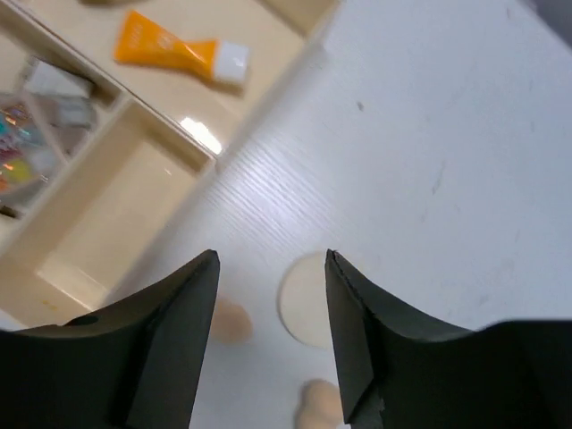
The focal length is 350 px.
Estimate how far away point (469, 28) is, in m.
0.37
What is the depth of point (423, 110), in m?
0.36
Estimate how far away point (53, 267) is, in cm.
29.1
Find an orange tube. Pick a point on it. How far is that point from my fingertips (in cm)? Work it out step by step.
Where the fingertips would meet: at (271, 258), depth: about 14.9 cm
Orange tube: at (146, 44), depth: about 29.1 cm
Forward = object depth - fingertip depth = 29.1 - 14.9 = 14.2 cm
Right of the fingertips: about -11.1 cm
Down from the fingertips: about -16.4 cm
Total distance = sqrt(forward^2 + right^2 + down^2) = sqrt(14.2^2 + (-11.1)^2 + (-16.4)^2) = 24.4 cm
